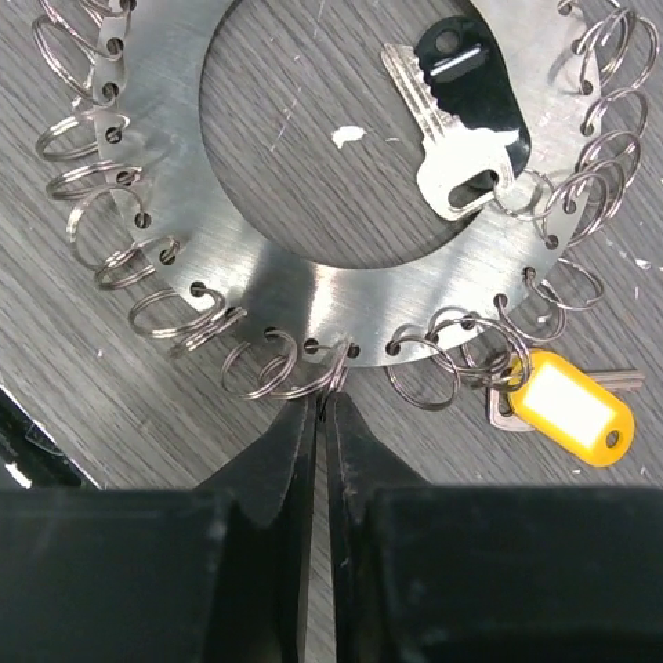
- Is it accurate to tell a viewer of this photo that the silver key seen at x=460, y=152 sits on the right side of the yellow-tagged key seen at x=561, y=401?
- no
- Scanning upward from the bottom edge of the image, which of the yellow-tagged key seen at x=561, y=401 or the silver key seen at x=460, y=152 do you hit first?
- the yellow-tagged key
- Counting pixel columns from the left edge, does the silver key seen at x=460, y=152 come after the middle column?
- yes
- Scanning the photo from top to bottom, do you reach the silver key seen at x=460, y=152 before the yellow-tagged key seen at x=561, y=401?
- yes
